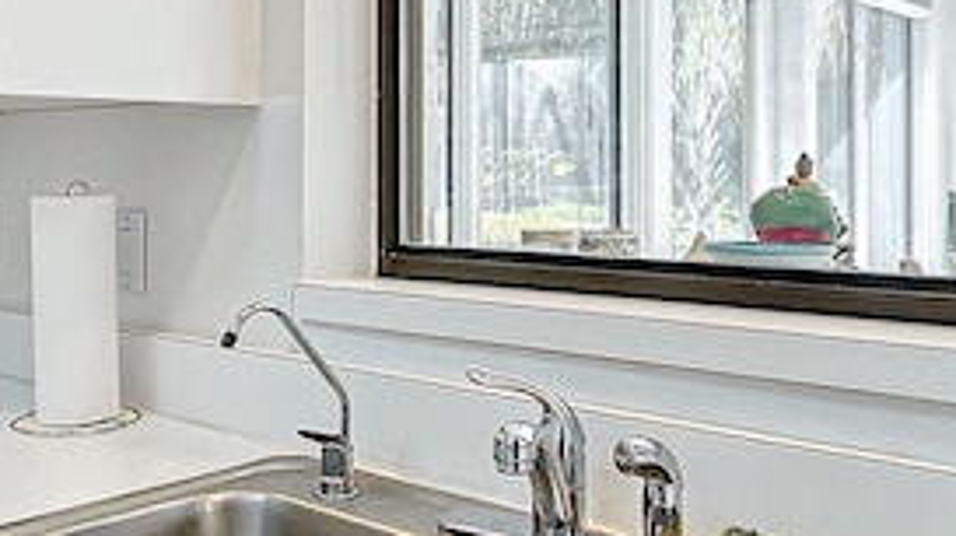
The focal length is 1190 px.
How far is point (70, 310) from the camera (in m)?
1.586
